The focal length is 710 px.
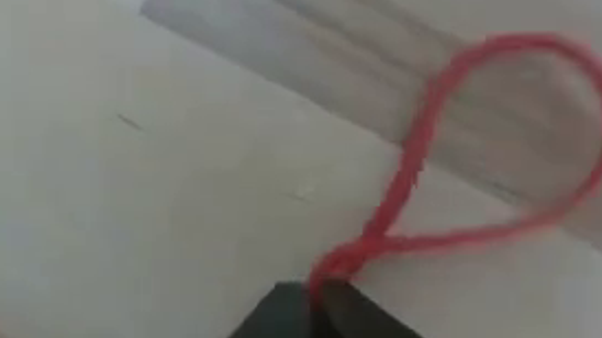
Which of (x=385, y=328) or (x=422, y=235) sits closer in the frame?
(x=385, y=328)

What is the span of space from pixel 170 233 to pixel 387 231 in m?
0.03

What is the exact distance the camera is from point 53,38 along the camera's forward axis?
4.05 inches

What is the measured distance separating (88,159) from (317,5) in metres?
0.04

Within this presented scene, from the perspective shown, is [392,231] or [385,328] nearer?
[385,328]

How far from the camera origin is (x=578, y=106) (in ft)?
0.37

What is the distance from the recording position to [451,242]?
4.31 inches

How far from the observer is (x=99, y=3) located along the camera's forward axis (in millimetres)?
104

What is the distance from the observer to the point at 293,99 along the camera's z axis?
10.7 cm

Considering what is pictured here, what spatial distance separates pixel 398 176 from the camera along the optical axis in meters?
0.11

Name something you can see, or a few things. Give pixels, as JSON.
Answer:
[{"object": "red band", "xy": [504, 150]}]

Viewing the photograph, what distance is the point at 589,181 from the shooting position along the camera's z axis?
0.11m

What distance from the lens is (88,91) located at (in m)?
0.10

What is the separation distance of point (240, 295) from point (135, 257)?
0.02 m

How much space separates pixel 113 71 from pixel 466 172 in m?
0.06

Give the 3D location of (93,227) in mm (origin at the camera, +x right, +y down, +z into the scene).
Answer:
(-31, 9, 103)

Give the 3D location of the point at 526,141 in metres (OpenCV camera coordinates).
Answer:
(0.034, -0.004, 0.112)
